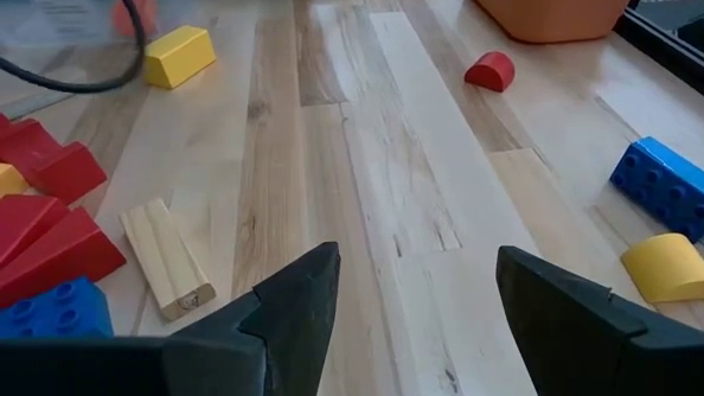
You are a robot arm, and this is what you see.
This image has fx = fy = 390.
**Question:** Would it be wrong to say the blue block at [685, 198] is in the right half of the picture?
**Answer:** No

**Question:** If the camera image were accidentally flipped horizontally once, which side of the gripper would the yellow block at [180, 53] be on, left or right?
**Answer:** Right

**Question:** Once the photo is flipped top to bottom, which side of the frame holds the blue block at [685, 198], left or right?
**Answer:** Right

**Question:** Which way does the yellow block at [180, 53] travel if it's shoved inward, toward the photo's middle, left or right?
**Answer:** Right

